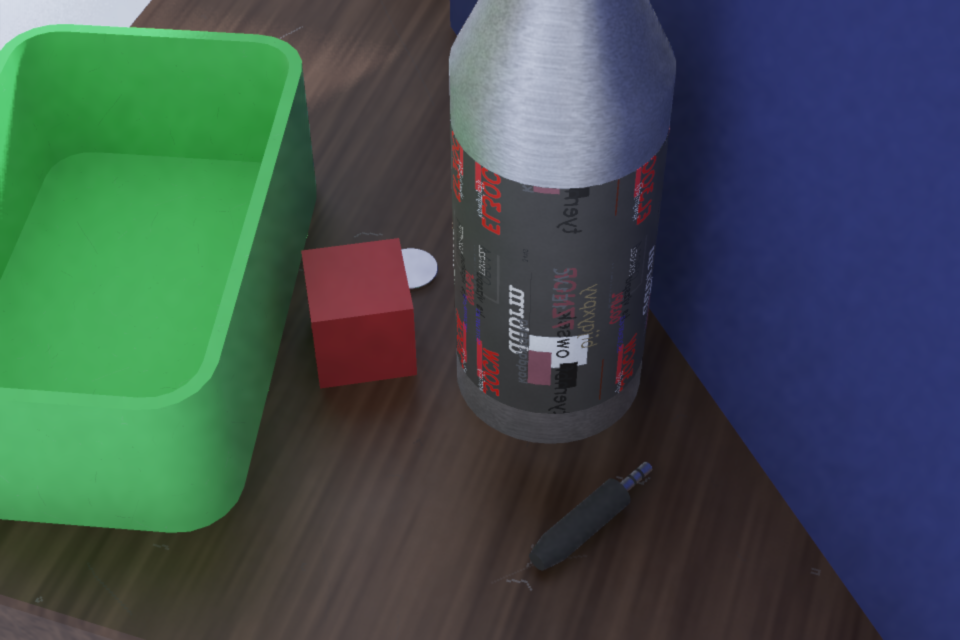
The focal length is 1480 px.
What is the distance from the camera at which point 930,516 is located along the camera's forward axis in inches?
14.68

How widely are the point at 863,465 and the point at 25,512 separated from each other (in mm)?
244

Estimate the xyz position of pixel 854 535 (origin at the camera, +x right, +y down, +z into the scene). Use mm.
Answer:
(105, 60, 415)

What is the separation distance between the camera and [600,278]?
1.355ft

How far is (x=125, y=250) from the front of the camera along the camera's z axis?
520 mm

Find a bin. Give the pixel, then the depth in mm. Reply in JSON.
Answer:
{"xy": [143, 267], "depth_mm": 514}

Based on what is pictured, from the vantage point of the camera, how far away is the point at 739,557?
43.6 cm

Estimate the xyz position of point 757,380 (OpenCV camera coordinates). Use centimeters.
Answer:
(8.3, 1.8, 44.2)

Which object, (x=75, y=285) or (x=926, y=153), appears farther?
(x=75, y=285)

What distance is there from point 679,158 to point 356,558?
154 millimetres

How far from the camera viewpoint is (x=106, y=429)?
40.8 cm

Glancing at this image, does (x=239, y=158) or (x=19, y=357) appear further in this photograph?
(x=239, y=158)

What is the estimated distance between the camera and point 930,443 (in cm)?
36.2

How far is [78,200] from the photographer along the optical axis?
0.537 m

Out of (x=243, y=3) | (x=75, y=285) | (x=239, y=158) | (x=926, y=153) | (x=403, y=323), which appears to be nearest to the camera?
(x=926, y=153)

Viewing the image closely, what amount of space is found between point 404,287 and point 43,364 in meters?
0.123

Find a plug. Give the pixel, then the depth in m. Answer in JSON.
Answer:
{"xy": [585, 520], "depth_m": 0.434}

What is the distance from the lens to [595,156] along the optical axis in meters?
0.378

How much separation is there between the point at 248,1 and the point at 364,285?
0.684 ft
